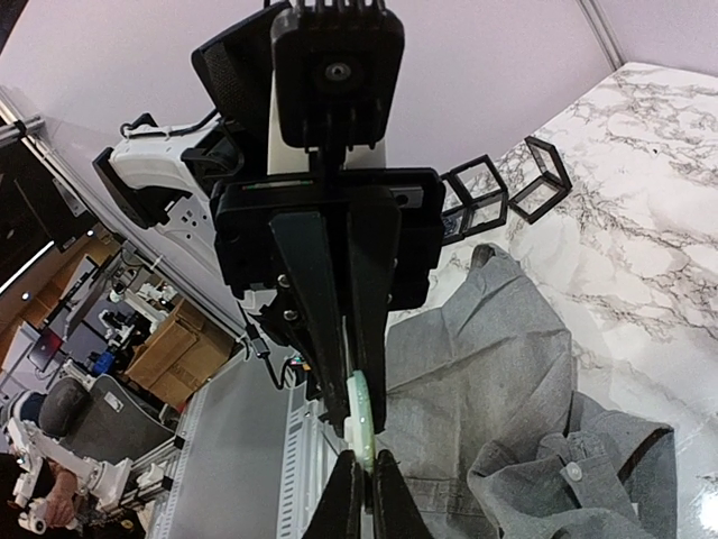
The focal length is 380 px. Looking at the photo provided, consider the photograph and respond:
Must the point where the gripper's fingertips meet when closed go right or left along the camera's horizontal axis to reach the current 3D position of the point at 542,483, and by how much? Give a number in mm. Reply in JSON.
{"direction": "right", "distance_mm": 102}

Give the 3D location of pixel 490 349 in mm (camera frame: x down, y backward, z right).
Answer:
(70, -312, 112)

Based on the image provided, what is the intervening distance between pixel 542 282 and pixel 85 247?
5.072 meters

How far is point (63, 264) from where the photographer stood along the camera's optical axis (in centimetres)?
400.3

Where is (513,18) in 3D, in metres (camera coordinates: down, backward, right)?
(-0.450, -0.552, 0.274)

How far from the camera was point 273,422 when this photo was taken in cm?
59.0

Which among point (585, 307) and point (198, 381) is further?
point (198, 381)

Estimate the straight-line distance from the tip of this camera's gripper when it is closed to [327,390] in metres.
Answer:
0.028

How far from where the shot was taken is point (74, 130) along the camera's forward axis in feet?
1.959

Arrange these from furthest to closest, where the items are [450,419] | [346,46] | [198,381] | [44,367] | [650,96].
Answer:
[44,367]
[198,381]
[650,96]
[450,419]
[346,46]

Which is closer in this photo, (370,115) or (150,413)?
(370,115)

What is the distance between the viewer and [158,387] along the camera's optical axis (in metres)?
0.898

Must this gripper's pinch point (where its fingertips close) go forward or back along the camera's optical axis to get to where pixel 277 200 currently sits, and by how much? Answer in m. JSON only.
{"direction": "forward", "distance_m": 0.049}

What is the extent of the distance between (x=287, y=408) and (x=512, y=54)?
73.3cm

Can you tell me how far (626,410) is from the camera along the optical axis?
23.8 cm

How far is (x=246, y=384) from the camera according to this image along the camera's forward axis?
2.458ft

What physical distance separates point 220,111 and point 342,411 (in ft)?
0.637

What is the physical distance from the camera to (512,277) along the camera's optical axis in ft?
1.100

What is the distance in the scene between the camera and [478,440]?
0.961ft

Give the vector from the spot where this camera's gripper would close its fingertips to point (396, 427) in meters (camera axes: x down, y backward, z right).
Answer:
(0.102, -0.259, 0.033)

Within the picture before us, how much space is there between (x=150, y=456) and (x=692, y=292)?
3.546ft

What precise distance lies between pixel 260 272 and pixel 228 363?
817mm

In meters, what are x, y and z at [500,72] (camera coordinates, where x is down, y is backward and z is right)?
(-0.357, -0.605, 0.255)

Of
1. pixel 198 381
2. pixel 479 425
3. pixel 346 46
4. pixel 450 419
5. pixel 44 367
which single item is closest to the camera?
pixel 346 46

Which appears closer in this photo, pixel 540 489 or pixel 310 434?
pixel 540 489

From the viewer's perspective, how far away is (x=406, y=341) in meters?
0.402

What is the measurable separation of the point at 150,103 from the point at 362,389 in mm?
718
